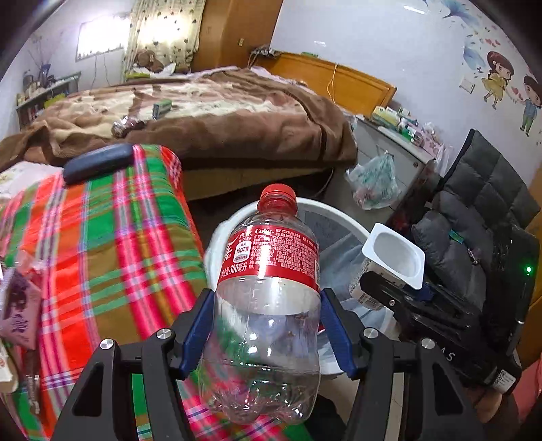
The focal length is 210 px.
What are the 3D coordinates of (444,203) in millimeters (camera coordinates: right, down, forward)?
(683, -136, 584)

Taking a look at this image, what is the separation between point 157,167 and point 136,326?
25.6 cm

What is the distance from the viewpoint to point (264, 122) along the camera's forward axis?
26.02 inches

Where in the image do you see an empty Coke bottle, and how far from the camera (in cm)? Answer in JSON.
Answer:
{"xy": [267, 305], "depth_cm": 9.3}

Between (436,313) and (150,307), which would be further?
(150,307)

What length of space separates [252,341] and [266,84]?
4.751ft

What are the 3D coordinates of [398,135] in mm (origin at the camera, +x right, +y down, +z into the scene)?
(622, -492, 766)

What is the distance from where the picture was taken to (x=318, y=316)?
105 millimetres

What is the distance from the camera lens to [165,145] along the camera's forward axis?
48.3 cm

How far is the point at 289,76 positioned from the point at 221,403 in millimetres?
1916

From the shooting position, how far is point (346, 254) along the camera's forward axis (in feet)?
1.061

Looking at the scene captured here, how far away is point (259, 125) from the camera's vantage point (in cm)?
64.4

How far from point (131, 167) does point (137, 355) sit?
1.070ft

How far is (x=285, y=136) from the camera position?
2.323 ft

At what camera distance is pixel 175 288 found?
178mm

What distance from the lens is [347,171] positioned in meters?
0.912

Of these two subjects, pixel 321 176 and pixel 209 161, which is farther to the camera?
pixel 321 176

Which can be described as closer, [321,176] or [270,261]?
[270,261]
